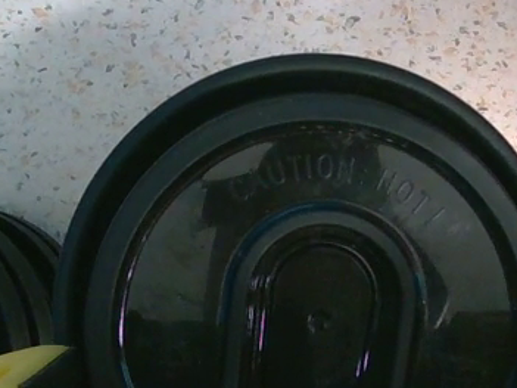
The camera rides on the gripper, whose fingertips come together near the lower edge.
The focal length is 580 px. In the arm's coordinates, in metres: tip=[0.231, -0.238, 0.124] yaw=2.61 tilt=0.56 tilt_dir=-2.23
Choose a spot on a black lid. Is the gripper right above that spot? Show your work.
Black lid: pixel (311, 297)
Going straight down, the gripper lands at: (314, 378)
Gap right in the picture ≈ -0.001 m
Gap up in the picture ≈ 0.013 m
Picture right, in the arm's axes = (cos(yaw), sin(yaw)) = (cos(2.61), sin(2.61)) = (-0.862, 0.507)
Picture up, in the arm's axes = (-sin(yaw), cos(yaw)) = (-0.507, -0.862)
Move = gap right * picture right + gap up * picture up = -0.001 * (-0.862, 0.507) + 0.013 * (-0.507, -0.862) = (-0.006, -0.012) m
Target = tip + move = (0.231, -0.238) + (-0.006, -0.012) = (0.225, -0.250) m
Distance to move = sqrt((-0.006)^2 + (-0.012)^2) = 0.013 m
Lined up (within 0.02 m)? 0.013 < 0.02, so yes
